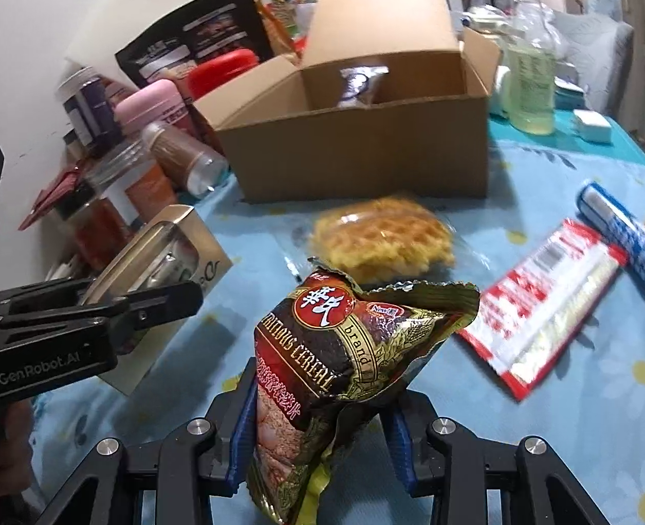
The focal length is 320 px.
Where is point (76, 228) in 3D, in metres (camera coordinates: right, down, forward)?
(-0.292, -0.046, 0.293)

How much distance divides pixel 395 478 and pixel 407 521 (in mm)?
21

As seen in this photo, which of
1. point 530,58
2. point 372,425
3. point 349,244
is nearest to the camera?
point 372,425

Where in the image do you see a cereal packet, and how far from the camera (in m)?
(343, 372), 0.078 m

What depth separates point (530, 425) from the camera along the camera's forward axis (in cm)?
10.7

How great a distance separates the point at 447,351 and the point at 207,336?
15.1 cm

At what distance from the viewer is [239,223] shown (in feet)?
0.97

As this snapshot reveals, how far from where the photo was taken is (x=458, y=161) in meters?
0.22

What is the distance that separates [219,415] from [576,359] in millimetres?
168

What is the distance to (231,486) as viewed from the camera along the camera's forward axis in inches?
2.29

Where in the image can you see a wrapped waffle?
(384, 236)

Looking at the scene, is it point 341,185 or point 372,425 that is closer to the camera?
point 372,425

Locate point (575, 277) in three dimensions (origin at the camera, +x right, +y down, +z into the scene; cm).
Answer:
(15.1, 0.6, 14.4)

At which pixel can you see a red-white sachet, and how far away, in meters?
[544,321], 0.134 meters

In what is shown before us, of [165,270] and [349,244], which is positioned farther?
[349,244]

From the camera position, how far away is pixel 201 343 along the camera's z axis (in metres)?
0.20

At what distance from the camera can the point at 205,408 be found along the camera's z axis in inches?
6.27

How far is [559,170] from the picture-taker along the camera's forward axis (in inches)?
9.19

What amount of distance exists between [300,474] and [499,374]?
0.10 m

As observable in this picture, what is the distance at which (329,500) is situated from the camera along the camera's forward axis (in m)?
0.11
